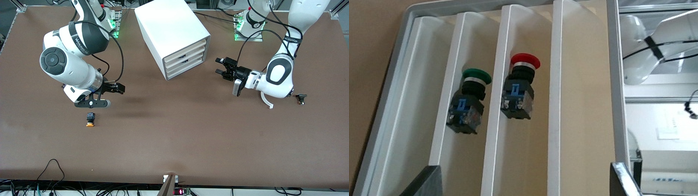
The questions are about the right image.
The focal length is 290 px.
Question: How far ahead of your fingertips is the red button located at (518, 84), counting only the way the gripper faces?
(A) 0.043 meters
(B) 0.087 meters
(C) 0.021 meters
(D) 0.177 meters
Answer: (D)

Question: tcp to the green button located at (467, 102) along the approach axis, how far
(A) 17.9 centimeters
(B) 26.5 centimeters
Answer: (A)

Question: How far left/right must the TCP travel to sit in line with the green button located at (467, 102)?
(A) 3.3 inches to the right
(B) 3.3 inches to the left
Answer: (B)

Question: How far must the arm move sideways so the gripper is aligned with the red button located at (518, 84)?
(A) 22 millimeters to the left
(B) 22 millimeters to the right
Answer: (A)

